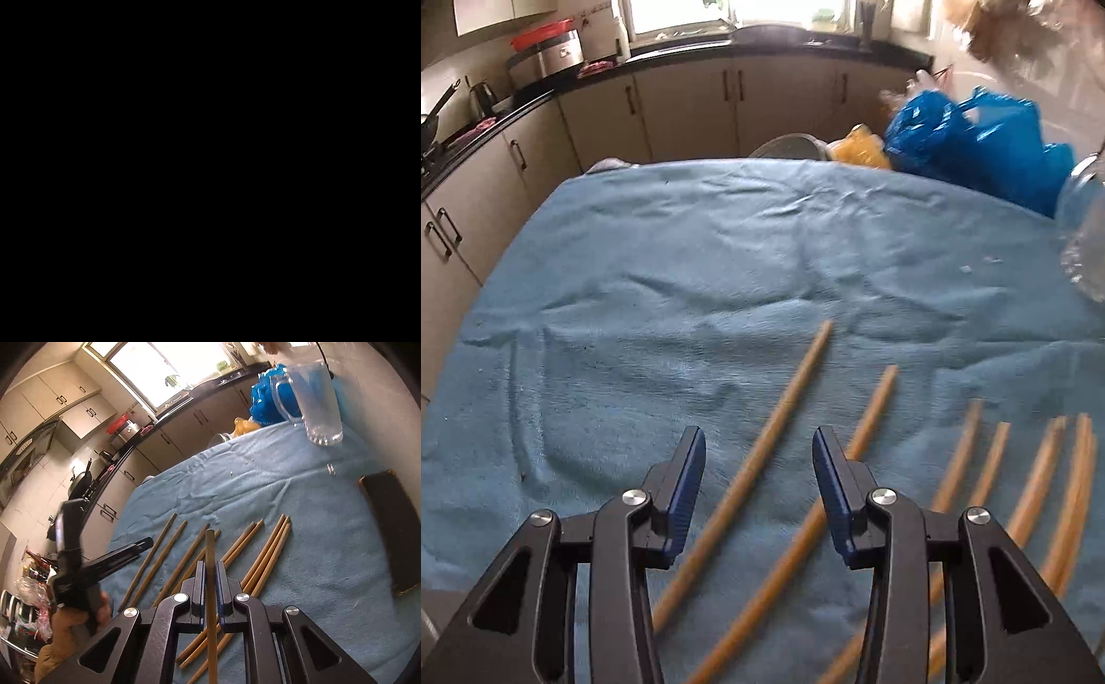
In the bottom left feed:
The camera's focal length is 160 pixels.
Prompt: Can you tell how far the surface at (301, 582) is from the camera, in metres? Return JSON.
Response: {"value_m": 0.140}

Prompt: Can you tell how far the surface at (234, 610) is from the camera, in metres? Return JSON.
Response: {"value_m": 0.072}

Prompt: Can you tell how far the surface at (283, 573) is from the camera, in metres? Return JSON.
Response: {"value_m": 0.158}

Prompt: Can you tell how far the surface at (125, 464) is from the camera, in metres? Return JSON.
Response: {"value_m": 1.259}

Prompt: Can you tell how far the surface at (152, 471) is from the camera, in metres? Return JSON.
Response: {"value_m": 1.563}

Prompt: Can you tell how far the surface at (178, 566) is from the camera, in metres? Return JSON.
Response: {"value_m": 0.239}

